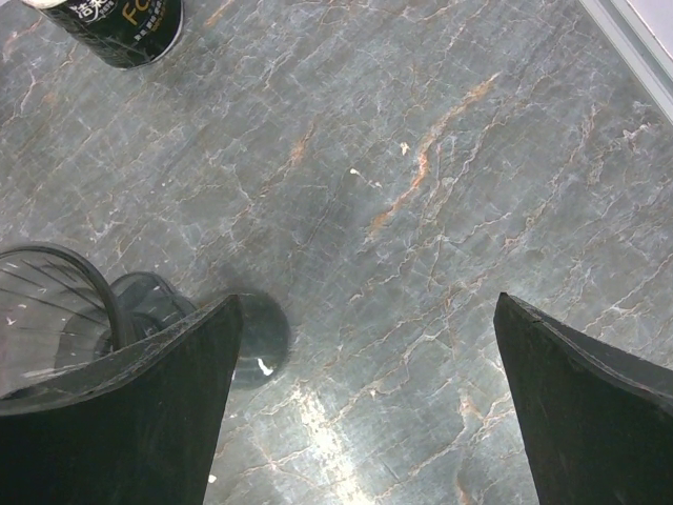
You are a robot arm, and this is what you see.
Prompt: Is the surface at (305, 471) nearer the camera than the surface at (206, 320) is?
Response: no

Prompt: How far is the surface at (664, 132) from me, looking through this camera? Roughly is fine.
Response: Somewhere near 0.33 m.

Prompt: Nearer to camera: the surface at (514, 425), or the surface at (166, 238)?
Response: The surface at (514, 425) is in front.

